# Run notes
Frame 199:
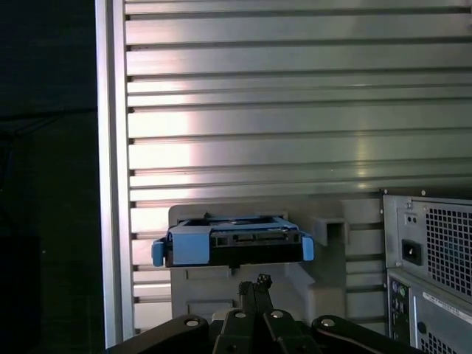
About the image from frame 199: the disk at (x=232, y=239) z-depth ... 214 millimeters
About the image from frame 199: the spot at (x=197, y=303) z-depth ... 348 millimeters
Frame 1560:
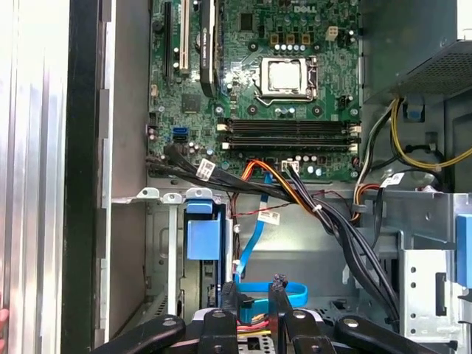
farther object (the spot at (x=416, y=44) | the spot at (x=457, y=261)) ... the spot at (x=416, y=44)
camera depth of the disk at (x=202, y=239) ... 196 millimeters
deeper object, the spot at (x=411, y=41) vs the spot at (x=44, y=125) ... the spot at (x=44, y=125)
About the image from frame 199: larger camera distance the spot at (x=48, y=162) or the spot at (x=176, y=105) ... the spot at (x=48, y=162)
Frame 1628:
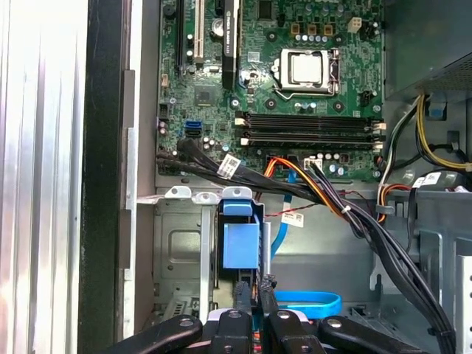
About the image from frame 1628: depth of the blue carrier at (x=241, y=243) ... 171 millimeters
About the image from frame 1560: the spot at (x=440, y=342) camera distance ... 190 millimeters
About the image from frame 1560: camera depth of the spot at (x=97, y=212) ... 183 millimeters
